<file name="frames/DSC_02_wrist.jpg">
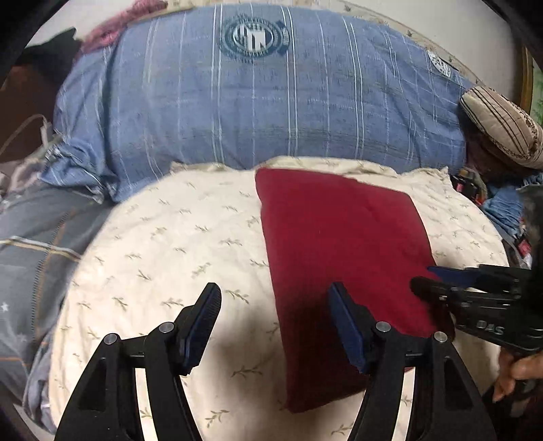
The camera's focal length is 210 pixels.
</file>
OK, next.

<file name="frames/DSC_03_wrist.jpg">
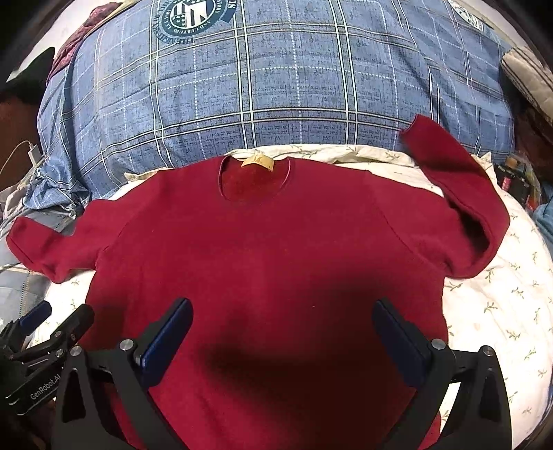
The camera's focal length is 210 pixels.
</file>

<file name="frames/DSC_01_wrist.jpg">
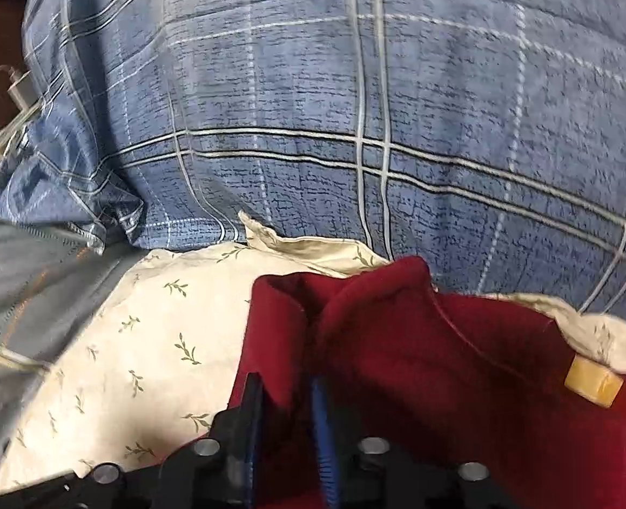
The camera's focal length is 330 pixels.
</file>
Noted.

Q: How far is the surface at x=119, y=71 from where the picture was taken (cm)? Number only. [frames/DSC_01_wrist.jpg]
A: 25.6
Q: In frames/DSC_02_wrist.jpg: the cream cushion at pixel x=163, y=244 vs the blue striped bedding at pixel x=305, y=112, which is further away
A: blue striped bedding
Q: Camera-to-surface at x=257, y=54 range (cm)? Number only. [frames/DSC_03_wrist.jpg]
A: 23.3
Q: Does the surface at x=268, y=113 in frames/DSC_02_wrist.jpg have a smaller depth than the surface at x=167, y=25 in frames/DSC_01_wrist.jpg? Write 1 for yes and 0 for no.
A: 0
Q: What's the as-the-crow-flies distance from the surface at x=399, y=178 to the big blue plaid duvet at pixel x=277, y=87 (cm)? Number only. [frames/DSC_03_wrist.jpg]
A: 22.4
